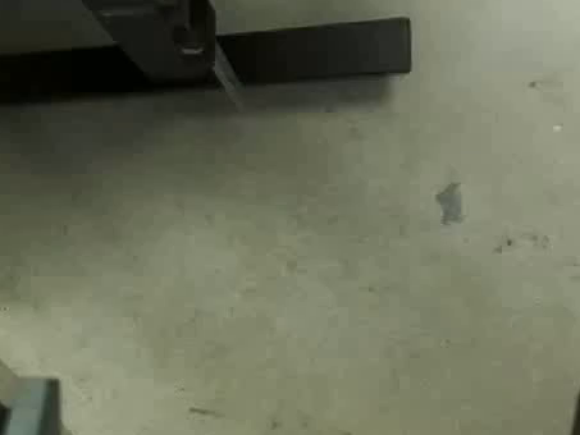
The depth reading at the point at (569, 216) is one hundred thirty-two centimetres.
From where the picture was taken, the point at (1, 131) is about one hundred forty-four centimetres away.
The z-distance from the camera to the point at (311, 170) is one hundred thirty-seven centimetres.
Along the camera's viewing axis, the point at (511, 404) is one hundred thirty-three centimetres out.
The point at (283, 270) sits one hundred thirty-seven centimetres from the camera.
